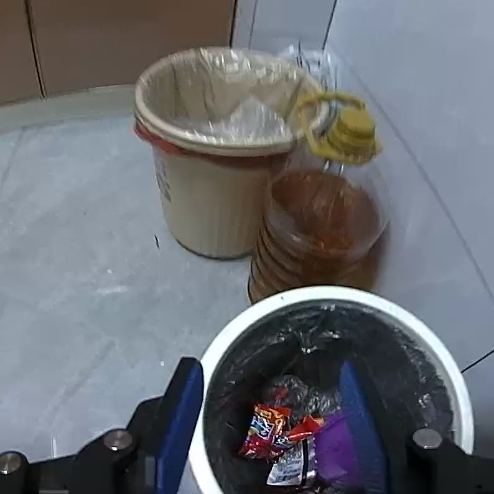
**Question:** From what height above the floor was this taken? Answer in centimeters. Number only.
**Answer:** 55.8

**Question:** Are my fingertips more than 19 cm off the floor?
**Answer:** Yes.

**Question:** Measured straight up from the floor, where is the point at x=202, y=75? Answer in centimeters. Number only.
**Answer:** 25.2

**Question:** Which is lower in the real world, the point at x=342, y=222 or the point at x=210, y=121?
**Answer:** point at x=210, y=121

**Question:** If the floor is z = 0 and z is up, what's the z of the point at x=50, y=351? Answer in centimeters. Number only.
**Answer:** 0.0

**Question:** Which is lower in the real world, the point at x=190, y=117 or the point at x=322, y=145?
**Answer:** point at x=190, y=117

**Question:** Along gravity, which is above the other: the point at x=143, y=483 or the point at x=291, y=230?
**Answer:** point at x=143, y=483

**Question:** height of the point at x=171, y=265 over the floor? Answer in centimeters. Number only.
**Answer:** 0.0

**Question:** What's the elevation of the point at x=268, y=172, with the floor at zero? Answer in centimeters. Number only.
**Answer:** 23.7

